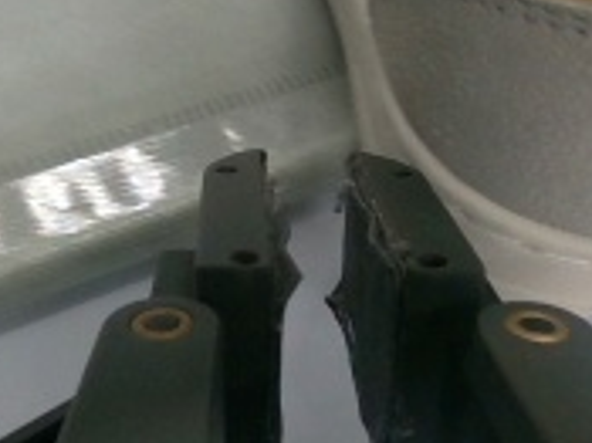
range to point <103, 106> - 6 inches.
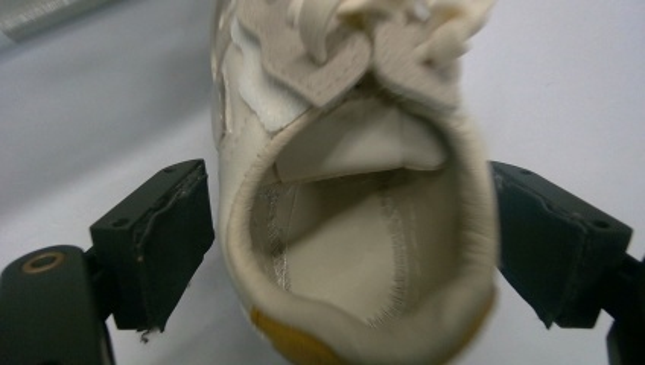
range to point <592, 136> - 6 inches.
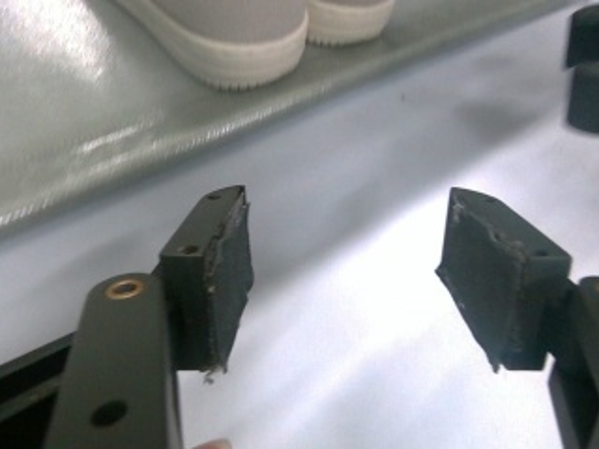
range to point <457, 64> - 9 inches.
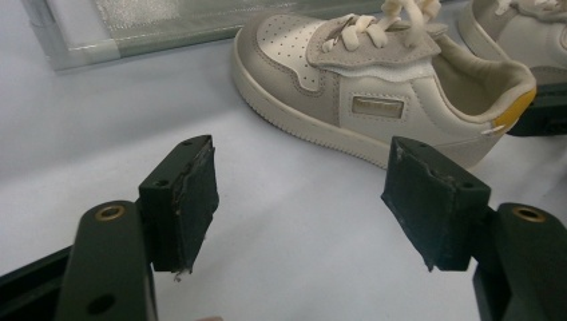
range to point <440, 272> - 6 inches.
